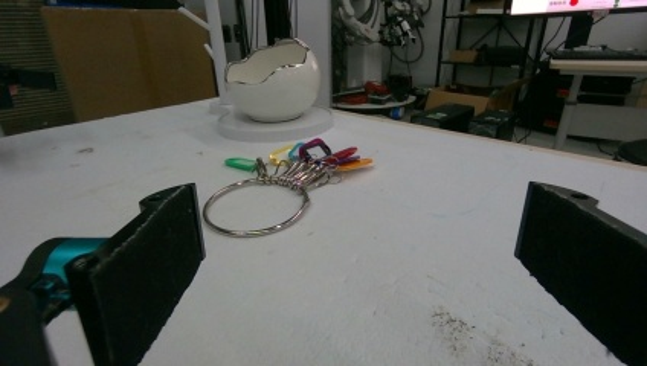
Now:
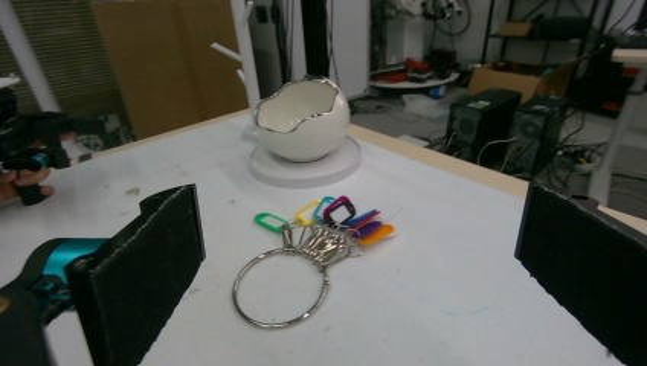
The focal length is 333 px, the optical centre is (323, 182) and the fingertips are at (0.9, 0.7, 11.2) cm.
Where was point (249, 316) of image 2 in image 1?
[222, 227]
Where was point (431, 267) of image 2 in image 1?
[413, 186]
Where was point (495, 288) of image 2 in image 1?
[479, 198]
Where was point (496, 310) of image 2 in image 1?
[483, 211]
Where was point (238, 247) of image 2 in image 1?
[209, 182]
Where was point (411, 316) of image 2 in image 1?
[398, 219]
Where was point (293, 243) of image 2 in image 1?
[268, 173]
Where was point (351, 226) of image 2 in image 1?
[329, 157]
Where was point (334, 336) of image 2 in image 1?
[319, 238]
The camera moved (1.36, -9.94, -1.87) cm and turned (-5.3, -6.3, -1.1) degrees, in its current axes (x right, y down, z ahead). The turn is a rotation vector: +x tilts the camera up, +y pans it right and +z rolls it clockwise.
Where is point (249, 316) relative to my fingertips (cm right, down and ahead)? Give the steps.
Same point in image 1: (222, 227)
Lens distortion: small
Without the rotation = (222, 227) rotated by (5.3, 6.3, 1.1) degrees = (261, 194)
Disparity in y = 194 − 316 = -122 px
Pixels from centre = 194 − 182 = 12 px
Depth = (focal length × move down − pixels from centre × move ahead) / disparity = (333 × (-9.94) − 12 × (-1.87)) / (-122) = (-3310.02 − (-22.44)) / (-122) = -3287.58 / (-122) = 26.9 cm
Right of the camera = (x − centre x) × depth / focal length = (249 − 323) × 26.9 / 333 = -6.0 cm
Down from the camera = (y − centre y) × depth / focal length = (316 − 182) × 26.9 / 333 = 10.8 cm
From the fingertips = (right, down, depth) − fingertips = (-6.0, 10.8, 26.9) − (0.9, 0.7, 11.2) = (-6.9, 10.1, 15.7) cm
Is that point where the fingertips would close? no
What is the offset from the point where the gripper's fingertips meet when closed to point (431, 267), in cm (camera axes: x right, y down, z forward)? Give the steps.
Same point in image 1: (413, 186)
Lens distortion: small
Without the rotation = (413, 186) rotated by (5.3, 6.3, 1.1) degrees = (454, 157)
Disparity in y = 157 − 267 = -110 px
Pixels from centre = 157 − 182 = -25 px
Depth = (focal length × move down − pixels from centre × move ahead) / disparity = (333 × (-9.94) − (-25) × (-1.87)) / (-110) = (-3310.02 − 46.75) / (-110) = -3356.77 / (-110) = 30.5 cm
Right of the camera = (x − centre x) × depth / focal length = (431 − 323) × 30.5 / 333 = 9.9 cm
Down from the camera = (y − centre y) × depth / focal length = (267 − 182) × 30.5 / 333 = 7.8 cm
From the fingertips = (right, down, depth) − fingertips = (9.9, 7.8, 30.5) − (0.9, 0.7, 11.2) = (9.0, 7.1, 19.3) cm
Is that point where the fingertips would close? no
